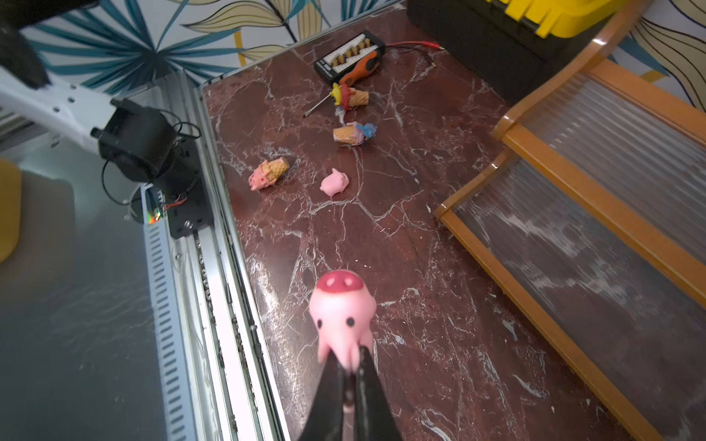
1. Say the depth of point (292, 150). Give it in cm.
The depth is 46.7 centimetres.
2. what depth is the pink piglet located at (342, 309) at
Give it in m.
0.083 metres, roughly.
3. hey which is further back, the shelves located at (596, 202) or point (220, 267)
Point (220, 267) sits farther back.
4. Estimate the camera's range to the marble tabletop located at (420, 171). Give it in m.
About 0.420 metres.
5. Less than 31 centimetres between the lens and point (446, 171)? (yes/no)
no
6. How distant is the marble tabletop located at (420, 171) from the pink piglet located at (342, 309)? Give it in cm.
It comes to 37.3 centimetres.
